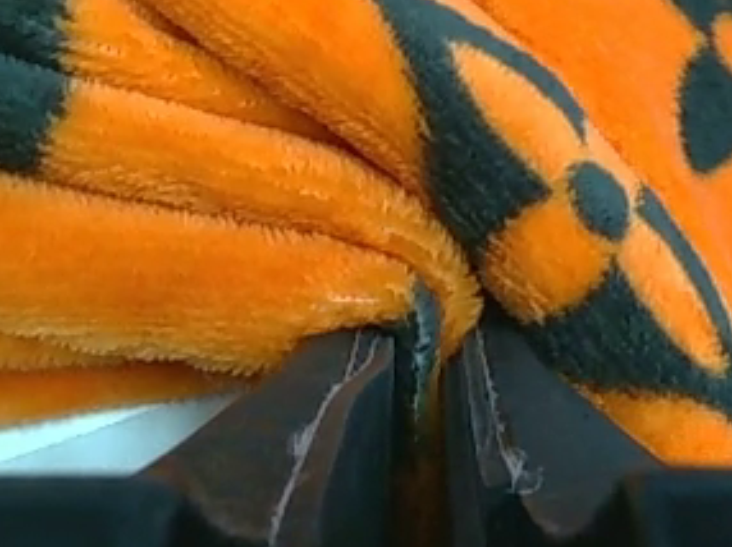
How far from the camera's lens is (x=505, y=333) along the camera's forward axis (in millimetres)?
118

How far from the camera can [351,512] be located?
81 mm

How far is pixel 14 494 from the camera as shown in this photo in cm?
3.4

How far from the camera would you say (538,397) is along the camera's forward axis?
9.8 centimetres

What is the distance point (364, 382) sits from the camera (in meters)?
0.10

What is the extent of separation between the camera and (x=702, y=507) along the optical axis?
0.119 ft

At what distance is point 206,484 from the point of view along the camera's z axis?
0.08 m

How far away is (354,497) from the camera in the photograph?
82 mm
